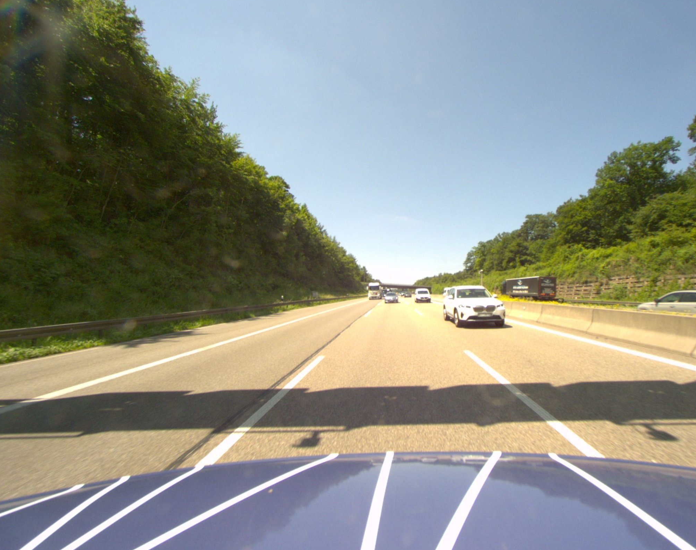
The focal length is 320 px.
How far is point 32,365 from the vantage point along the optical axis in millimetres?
9101

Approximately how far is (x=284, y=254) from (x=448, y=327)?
44.9 m

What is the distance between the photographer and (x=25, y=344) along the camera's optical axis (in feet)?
32.2

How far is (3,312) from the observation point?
41.4 feet

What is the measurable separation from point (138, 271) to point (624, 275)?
5035 cm

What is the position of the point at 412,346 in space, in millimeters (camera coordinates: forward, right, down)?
(8939, 1925, 2093)

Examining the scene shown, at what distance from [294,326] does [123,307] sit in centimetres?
844

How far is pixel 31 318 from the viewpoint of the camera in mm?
13150

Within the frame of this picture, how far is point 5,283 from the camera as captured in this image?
14.1 m

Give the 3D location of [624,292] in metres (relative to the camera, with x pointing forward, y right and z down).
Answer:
(35.34, 34.76, 2.22)

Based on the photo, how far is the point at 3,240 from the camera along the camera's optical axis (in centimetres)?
1624

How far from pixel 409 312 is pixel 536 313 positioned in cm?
1053

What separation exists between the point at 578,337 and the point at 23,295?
20.2 metres

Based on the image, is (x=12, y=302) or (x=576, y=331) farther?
(x=12, y=302)

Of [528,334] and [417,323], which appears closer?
[528,334]

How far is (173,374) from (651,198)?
88.4 metres

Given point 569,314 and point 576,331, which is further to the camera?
point 569,314

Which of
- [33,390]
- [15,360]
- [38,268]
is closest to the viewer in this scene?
[33,390]

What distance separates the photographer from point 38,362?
9524mm

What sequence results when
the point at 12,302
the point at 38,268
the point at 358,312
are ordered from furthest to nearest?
the point at 358,312, the point at 38,268, the point at 12,302

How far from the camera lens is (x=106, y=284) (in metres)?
18.2

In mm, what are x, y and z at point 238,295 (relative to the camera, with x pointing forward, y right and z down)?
(29506, -9345, 1910)

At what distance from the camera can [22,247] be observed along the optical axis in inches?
673
